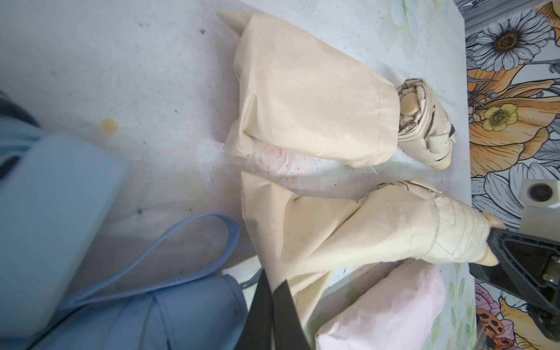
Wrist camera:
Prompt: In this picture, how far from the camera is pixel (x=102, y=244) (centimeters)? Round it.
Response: around 9 cm

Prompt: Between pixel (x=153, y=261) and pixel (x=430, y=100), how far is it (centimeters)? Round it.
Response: around 26 cm

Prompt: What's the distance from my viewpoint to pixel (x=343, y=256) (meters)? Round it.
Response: around 0.10 m

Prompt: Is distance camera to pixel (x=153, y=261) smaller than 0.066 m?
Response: no

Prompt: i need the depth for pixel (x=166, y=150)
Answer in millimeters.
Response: around 101 mm

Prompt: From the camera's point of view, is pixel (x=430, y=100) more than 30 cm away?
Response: no

